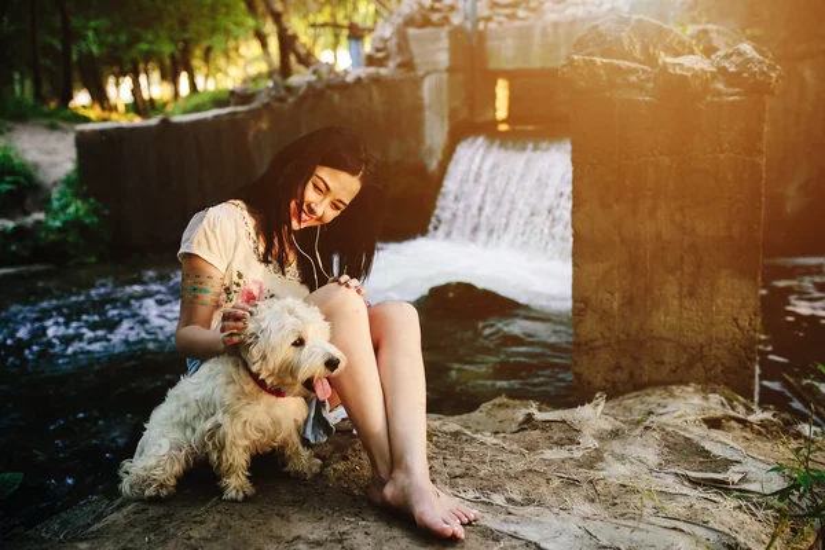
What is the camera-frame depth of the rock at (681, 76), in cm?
376.0
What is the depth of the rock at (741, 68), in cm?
369.5
